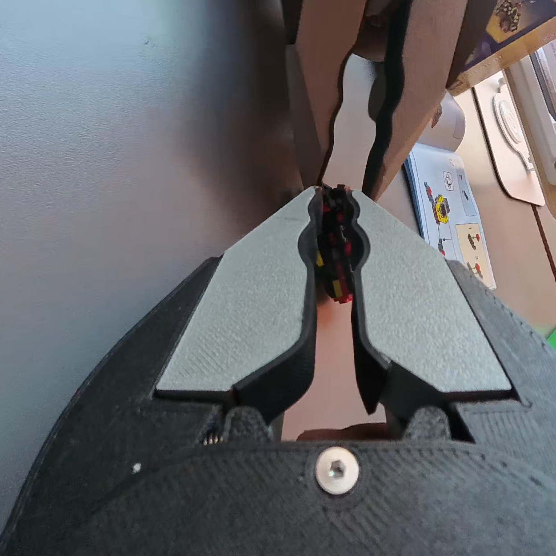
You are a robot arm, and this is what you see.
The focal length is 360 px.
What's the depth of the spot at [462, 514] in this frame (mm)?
48 millimetres
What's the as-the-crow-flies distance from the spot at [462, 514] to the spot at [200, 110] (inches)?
6.5 inches
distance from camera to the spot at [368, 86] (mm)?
243 millimetres
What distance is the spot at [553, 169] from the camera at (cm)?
28.4 centimetres
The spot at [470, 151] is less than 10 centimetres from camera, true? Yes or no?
No
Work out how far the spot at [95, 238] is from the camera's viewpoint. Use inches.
5.1 inches
